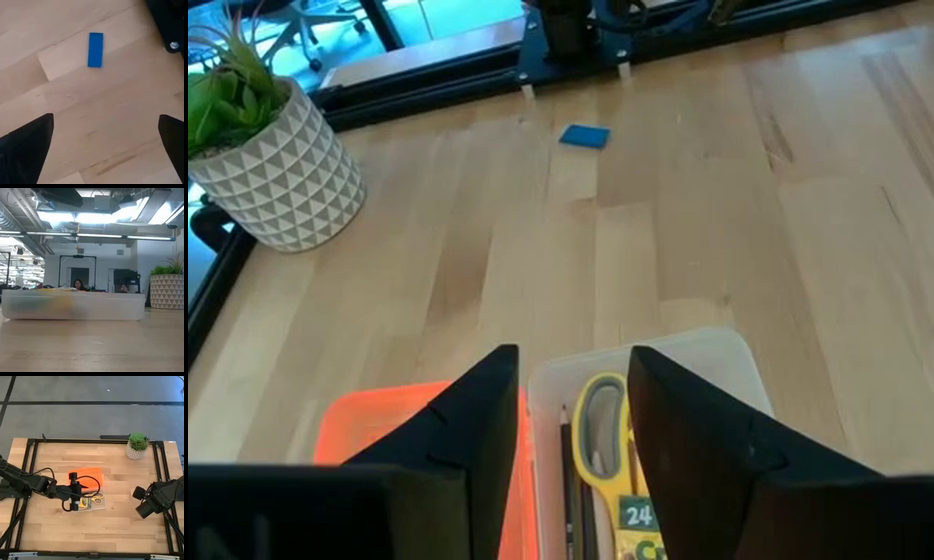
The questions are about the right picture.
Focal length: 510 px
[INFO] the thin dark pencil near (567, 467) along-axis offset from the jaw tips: 14.8 cm.
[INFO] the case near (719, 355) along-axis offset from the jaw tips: 17.5 cm.
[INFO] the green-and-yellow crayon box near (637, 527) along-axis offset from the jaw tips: 9.1 cm.
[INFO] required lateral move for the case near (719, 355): Right.
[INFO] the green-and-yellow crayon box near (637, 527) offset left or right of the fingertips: 4.2 cm to the right.
